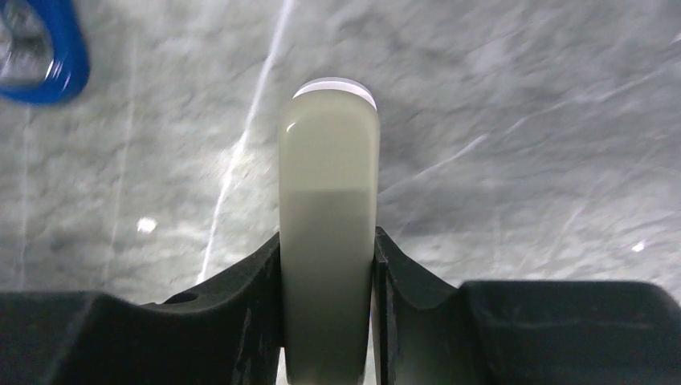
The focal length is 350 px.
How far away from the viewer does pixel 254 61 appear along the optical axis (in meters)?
0.119

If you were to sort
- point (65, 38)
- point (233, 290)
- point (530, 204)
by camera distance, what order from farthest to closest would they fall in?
point (530, 204), point (65, 38), point (233, 290)

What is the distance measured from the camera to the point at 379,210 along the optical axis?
148 mm

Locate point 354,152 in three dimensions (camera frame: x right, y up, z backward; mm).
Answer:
(2, 10, -95)

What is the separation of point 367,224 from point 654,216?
0.463 feet

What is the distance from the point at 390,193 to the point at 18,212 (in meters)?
0.156

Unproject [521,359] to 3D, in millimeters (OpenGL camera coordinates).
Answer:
(15, -15, -30)

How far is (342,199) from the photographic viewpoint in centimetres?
10.0

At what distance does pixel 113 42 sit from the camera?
0.114 metres

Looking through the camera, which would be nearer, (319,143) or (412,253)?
(319,143)

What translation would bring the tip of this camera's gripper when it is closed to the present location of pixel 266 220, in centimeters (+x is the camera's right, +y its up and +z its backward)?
(-2.9, 0.6, 0.0)

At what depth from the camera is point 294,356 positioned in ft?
0.385

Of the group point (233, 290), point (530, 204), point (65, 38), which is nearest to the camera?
point (233, 290)

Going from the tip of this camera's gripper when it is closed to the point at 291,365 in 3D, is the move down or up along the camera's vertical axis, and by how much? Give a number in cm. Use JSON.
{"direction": "down", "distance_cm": 4.1}

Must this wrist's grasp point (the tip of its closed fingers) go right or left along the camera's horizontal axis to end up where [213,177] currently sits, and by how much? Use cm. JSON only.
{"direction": "left", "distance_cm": 4.8}

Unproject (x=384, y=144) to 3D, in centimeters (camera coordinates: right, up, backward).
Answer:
(1.4, 1.8, -13.4)

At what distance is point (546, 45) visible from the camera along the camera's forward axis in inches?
4.66

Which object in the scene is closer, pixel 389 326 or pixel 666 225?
pixel 389 326

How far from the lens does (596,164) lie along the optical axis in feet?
0.461

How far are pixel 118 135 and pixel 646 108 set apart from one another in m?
0.199

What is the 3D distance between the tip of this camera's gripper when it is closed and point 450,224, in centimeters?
5.1

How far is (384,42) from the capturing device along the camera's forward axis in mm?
117

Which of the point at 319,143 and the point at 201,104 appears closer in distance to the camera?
the point at 319,143

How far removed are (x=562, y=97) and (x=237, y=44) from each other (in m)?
0.117

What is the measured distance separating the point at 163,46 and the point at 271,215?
2.89 inches

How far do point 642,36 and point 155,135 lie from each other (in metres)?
0.177

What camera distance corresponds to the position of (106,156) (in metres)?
0.134
